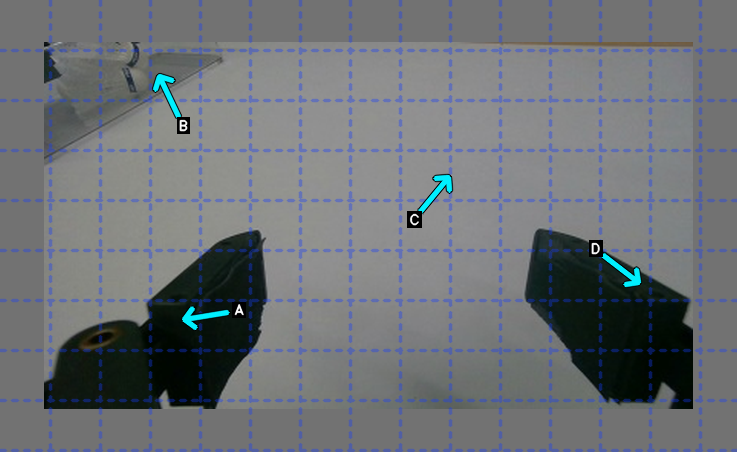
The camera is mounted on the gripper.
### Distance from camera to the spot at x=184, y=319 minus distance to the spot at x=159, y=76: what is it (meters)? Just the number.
-0.376

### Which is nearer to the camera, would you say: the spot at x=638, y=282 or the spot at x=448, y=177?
spot at x=638, y=282

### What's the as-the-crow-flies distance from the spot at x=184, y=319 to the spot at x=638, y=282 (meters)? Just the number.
0.088

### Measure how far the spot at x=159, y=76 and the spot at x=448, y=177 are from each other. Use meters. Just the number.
0.428

